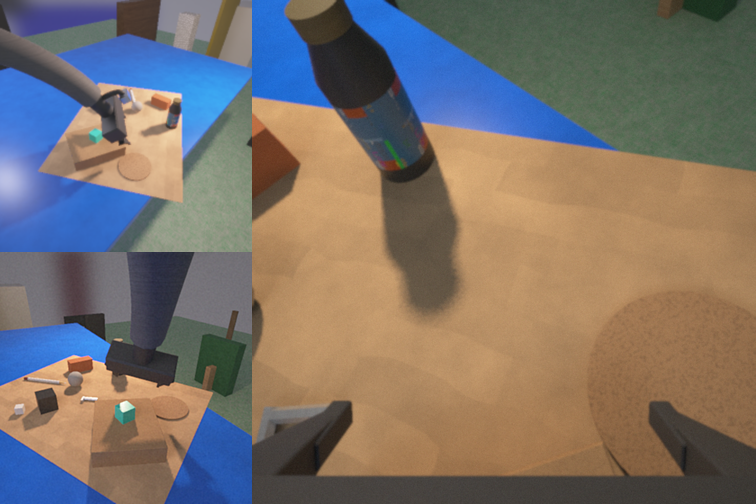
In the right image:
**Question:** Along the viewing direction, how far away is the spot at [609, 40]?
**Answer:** 1649 millimetres

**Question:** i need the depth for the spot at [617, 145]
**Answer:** 1367 millimetres

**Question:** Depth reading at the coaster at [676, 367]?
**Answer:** 184 millimetres

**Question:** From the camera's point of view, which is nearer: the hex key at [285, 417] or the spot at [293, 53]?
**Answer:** the hex key at [285, 417]

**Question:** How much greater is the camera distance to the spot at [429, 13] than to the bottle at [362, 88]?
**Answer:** 1803 millimetres

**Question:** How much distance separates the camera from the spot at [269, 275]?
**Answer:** 261 millimetres

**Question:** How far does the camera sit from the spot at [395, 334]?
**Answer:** 223 millimetres

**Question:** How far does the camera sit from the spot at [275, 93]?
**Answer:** 366 millimetres

